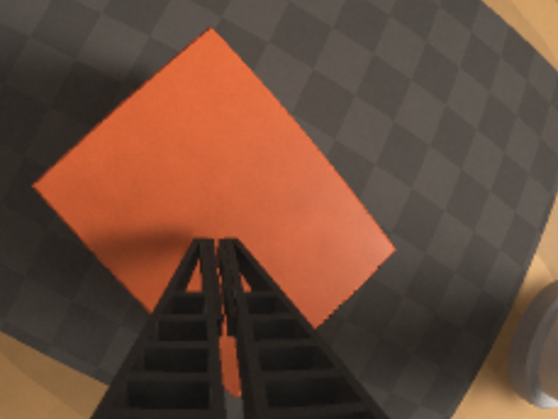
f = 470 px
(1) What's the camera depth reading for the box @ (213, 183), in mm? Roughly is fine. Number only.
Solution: 138
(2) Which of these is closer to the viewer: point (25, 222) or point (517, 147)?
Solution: point (25, 222)
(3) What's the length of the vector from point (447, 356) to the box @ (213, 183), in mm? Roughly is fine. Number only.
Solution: 210
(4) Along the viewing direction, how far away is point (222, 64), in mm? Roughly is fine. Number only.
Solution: 136
